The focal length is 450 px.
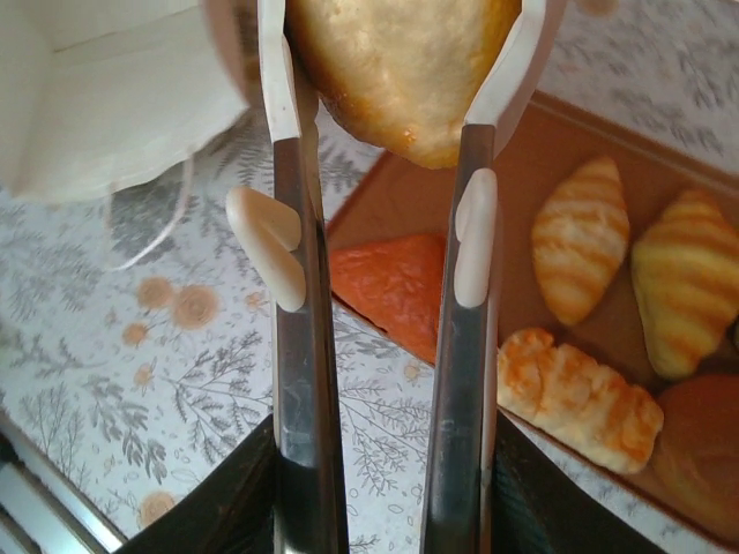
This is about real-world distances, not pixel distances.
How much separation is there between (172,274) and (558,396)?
32.4 cm

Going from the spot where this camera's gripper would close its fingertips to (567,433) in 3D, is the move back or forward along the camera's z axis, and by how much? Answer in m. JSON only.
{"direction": "forward", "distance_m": 0.194}

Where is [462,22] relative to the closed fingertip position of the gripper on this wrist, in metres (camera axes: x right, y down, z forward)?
(0.018, -0.088, 0.001)

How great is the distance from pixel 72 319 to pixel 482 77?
1.352ft

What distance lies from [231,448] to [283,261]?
0.309 metres

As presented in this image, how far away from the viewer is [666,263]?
1.039 feet

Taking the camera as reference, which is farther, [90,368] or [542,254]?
[90,368]

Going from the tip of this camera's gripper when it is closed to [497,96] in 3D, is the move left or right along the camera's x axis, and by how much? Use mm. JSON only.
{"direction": "right", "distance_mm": 23}

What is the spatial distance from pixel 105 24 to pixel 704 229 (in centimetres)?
61.4

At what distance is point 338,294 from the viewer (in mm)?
356

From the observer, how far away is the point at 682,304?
309 mm

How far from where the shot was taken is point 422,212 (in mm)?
389

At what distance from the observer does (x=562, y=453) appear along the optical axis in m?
0.320

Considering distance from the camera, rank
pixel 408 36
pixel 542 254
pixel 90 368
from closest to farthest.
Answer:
pixel 408 36 → pixel 542 254 → pixel 90 368

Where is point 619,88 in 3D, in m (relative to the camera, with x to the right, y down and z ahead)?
(0.234, -0.182, 0.420)

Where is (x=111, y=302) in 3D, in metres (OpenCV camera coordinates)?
(-0.227, 0.019, 0.391)

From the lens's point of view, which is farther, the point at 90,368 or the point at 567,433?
the point at 90,368

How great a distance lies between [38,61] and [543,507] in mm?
595

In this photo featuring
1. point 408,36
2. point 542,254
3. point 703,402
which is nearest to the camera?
point 408,36

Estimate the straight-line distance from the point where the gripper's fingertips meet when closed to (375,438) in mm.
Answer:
254

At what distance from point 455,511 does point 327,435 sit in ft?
0.076

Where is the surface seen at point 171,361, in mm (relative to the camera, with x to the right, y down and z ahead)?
(-164, 66, 369)

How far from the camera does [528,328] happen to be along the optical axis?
1.028 ft

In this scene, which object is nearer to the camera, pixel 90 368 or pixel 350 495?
pixel 350 495

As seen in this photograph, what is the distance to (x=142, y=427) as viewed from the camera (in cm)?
35.3

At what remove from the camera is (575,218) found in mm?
327

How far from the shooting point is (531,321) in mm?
350
